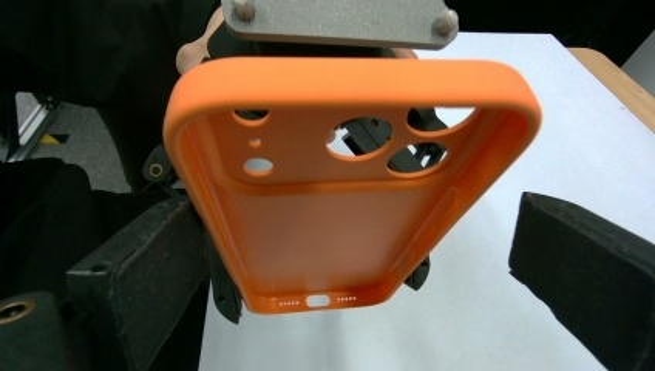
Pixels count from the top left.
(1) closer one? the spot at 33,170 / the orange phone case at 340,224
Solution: The orange phone case at 340,224 is closer.
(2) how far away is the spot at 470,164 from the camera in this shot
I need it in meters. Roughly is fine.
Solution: 0.08 m.
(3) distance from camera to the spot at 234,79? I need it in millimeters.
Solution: The camera is 57 mm from the spot at 234,79.
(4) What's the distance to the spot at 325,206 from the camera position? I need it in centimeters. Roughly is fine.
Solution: I'd say 9 cm.
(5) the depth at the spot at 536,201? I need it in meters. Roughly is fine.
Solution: The spot at 536,201 sits about 0.09 m away.
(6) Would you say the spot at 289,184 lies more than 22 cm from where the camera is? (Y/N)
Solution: N
